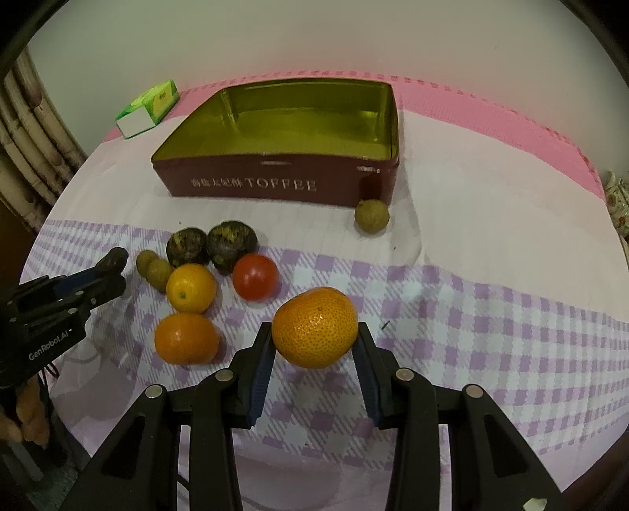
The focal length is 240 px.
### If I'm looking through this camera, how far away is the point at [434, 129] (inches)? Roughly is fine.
10

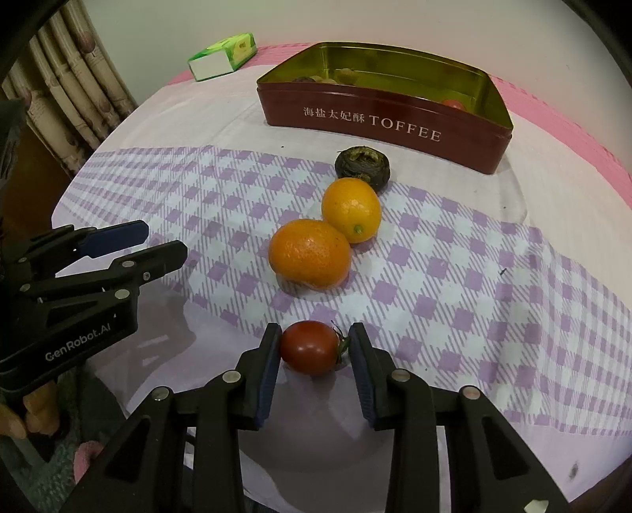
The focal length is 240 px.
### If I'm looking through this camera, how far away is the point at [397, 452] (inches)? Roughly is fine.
2

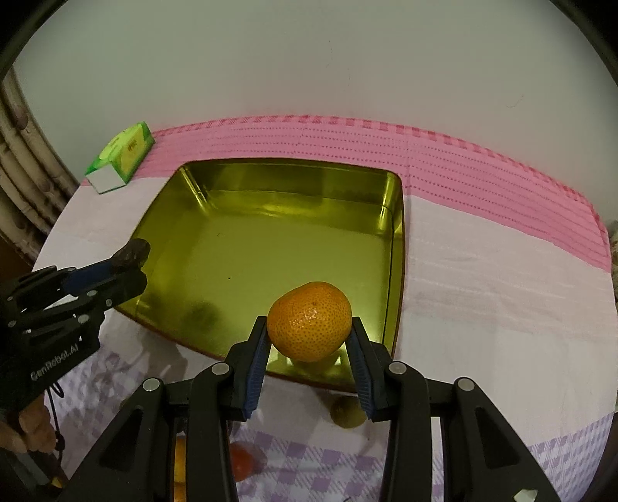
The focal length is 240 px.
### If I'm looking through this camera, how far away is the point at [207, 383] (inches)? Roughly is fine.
3

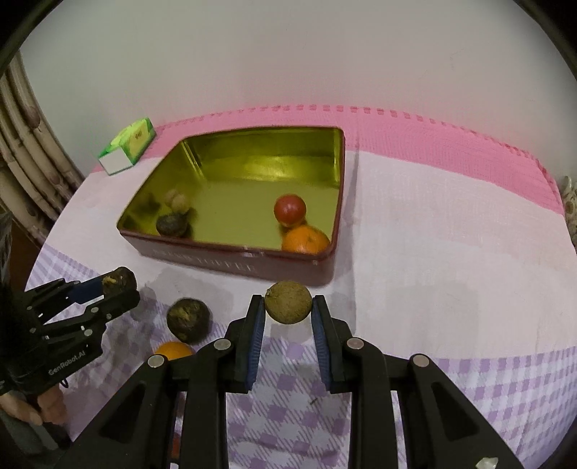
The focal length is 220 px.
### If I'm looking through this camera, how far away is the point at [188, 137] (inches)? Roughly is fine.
11

